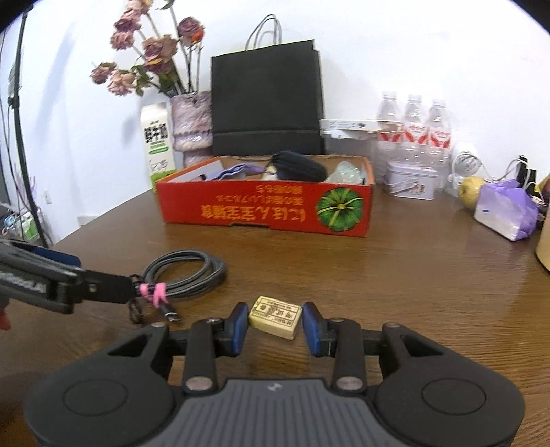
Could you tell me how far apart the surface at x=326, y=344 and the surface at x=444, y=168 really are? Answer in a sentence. From the surface at x=326, y=344 to the surface at x=444, y=168 it is 58.5 cm.
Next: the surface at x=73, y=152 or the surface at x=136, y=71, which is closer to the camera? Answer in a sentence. Of the surface at x=136, y=71 and the surface at x=73, y=152, the one nearer the lens is the surface at x=136, y=71.
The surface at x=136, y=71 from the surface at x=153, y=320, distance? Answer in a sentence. The estimated distance from the surface at x=153, y=320 to the surface at x=136, y=71 is 64.9 cm.
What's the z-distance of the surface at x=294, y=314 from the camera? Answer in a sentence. Looking through the camera, the surface at x=294, y=314 is about 14.3 cm away.
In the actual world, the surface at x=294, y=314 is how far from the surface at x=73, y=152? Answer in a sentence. The straight-line distance between the surface at x=294, y=314 and the surface at x=73, y=152 is 128.9 cm.
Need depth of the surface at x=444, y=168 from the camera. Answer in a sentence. The camera depth at the surface at x=444, y=168 is 48.3 cm.
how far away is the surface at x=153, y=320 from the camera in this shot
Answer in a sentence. As far as I can tell, the surface at x=153, y=320 is 20.2 cm from the camera.
